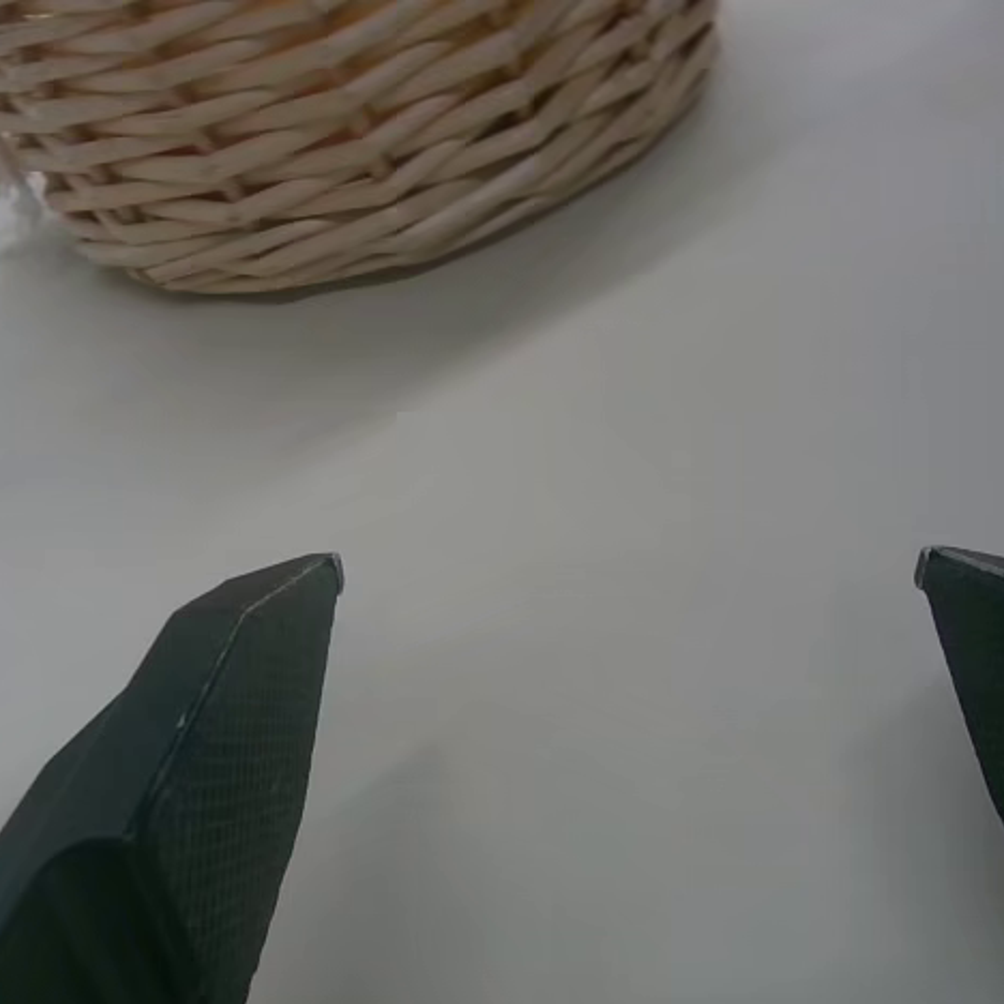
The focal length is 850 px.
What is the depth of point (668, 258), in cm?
19.3
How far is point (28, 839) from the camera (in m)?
0.056
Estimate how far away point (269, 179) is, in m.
0.184
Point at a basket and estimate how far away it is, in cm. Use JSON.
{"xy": [222, 144], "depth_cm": 18.0}
